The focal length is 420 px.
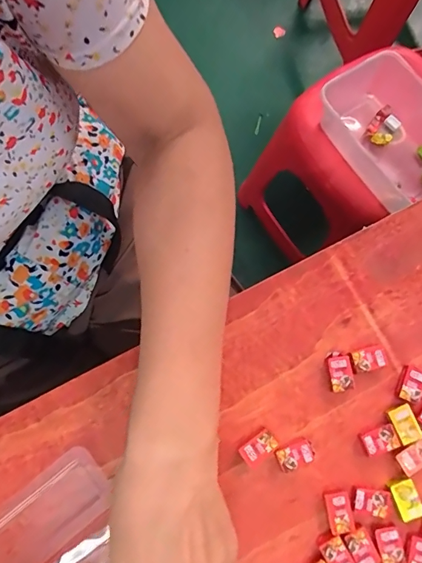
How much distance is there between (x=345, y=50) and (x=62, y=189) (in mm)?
830

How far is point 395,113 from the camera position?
0.673 meters

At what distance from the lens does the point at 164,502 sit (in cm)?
22.5

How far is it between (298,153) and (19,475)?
602mm

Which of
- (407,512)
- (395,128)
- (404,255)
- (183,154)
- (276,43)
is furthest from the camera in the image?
(276,43)

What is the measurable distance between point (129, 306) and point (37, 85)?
0.694 feet

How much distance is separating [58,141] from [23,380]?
0.238 m

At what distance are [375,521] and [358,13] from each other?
1.202 m

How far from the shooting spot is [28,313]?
0.361 metres

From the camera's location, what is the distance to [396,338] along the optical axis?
328 mm

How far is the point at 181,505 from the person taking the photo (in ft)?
0.740

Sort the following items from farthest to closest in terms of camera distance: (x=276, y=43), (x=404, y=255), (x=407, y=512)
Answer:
(x=276, y=43) → (x=404, y=255) → (x=407, y=512)

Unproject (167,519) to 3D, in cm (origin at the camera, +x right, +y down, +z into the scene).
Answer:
(-2.3, 12.5, 22.4)

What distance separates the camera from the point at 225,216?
28.2 cm

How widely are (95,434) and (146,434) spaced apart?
95 millimetres

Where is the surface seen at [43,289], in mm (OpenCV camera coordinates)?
(-137, 7, 349)

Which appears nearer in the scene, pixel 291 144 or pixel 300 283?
pixel 300 283

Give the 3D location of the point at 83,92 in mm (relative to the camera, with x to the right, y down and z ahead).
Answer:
(-79, -118, 264)

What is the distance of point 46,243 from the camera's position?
34.7cm

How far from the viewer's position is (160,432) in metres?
0.231

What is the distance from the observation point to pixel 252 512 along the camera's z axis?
0.301 m

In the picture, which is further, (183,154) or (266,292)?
(266,292)

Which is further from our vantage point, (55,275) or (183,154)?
(55,275)
